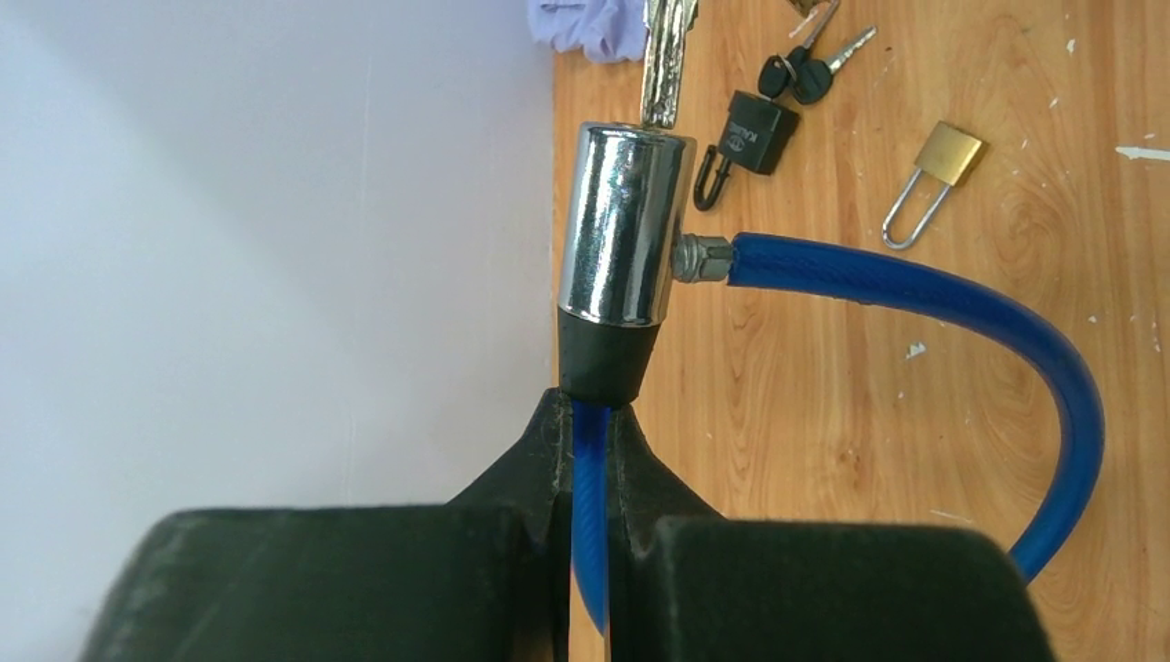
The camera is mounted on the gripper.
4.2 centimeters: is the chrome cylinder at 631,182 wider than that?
No.

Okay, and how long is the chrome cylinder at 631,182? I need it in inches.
1.5 inches.

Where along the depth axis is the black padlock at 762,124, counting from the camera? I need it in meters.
0.430 meters.

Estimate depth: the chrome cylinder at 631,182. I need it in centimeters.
11.5 centimeters.

